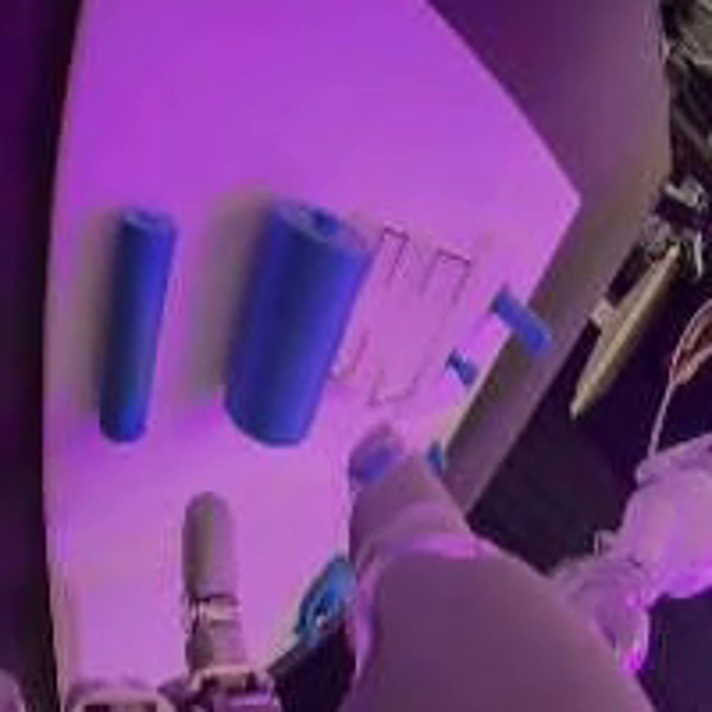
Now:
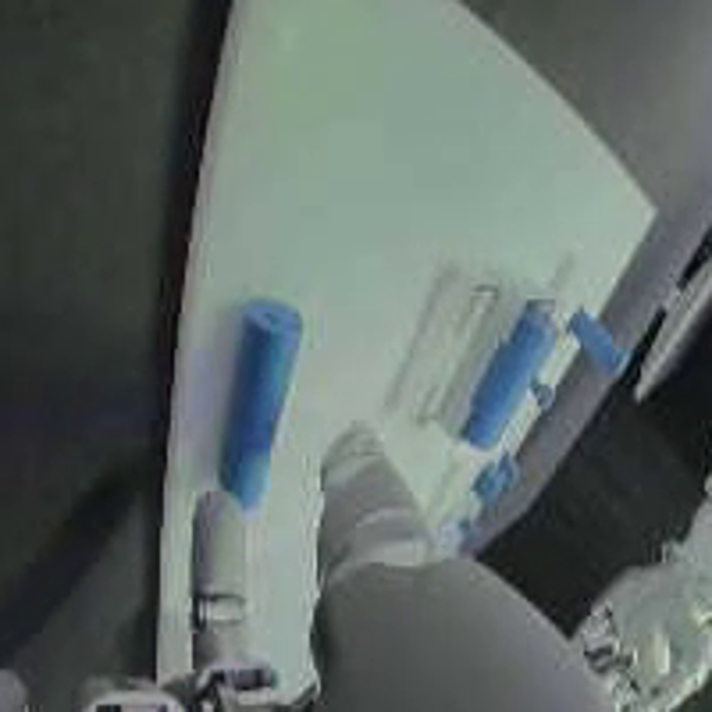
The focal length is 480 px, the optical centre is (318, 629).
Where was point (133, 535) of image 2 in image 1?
[13, 478]
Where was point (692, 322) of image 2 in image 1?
[624, 341]
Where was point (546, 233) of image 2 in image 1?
[462, 197]
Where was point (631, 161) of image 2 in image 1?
[553, 138]
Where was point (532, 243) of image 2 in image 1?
[447, 206]
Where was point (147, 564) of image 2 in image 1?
[32, 515]
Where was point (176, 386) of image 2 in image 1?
[50, 304]
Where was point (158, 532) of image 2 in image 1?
[41, 478]
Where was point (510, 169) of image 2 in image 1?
[419, 118]
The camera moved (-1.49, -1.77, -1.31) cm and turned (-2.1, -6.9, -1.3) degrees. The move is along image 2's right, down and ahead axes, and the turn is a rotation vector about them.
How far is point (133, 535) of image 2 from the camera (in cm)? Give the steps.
In image 1: (13, 478)
Lens distortion: too large to triangulate
Depth by eye ≈ 13.9 cm
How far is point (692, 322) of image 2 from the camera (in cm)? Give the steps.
In image 1: (624, 341)
Lens distortion: too large to triangulate
Depth by eye ≈ 127.5 cm
